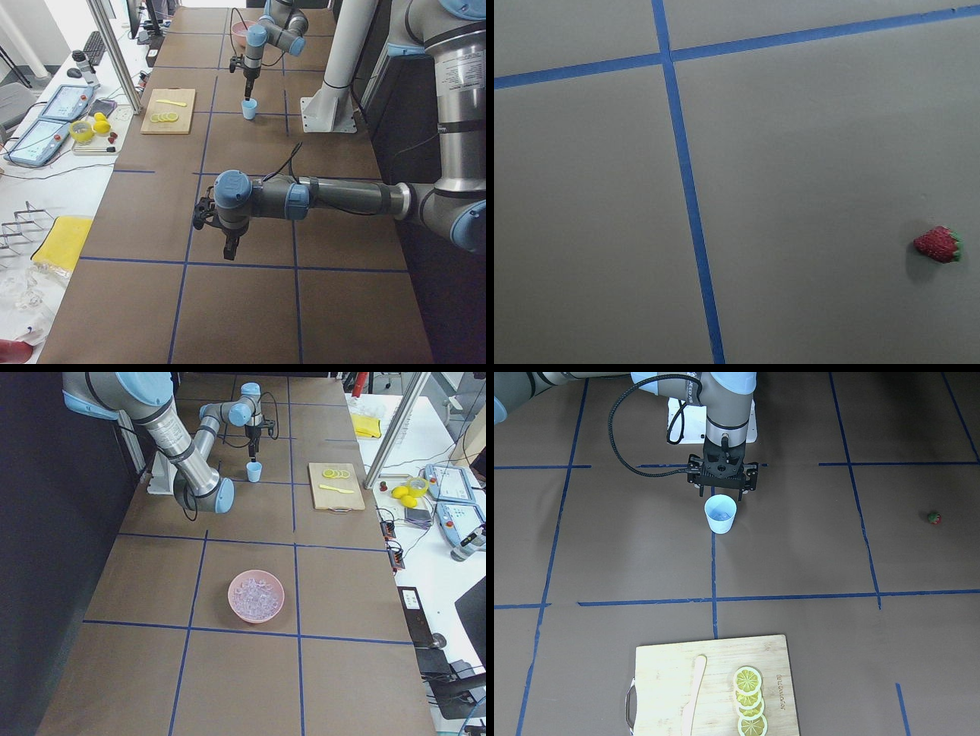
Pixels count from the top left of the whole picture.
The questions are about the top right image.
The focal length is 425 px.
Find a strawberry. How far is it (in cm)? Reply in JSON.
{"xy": [938, 243], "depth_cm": 35.5}
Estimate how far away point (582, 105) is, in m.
0.365
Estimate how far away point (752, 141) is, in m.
0.373
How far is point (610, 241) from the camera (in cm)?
36.3
